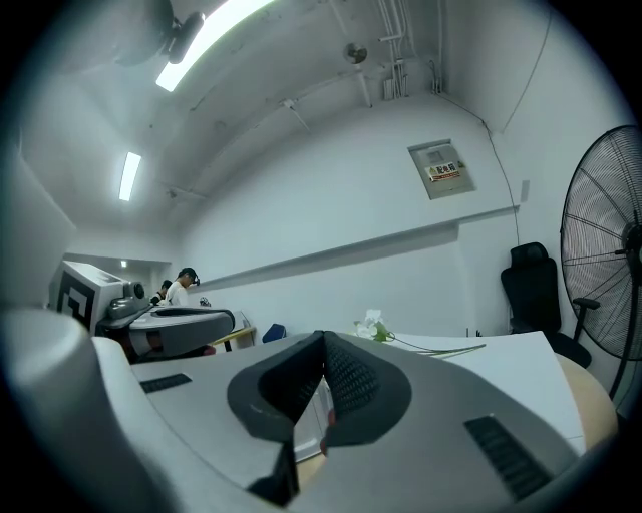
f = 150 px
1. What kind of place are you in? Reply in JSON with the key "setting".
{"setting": "indoor room with white walls"}
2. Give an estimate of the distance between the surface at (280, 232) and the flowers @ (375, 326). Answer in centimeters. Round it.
149
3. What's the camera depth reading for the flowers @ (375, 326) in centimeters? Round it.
28
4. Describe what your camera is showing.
A fisheye view past the gripper shows a white flower with a green stem on a white table, with a black office chair and a large black fan to the right and people in the background to the left.
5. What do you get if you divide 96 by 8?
Dividing 96 by 8 gives 12.
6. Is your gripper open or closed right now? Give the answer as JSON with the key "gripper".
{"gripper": "open"}
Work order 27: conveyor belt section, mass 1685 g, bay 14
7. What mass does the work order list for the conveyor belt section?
The work order lists a mass of 1685 g.
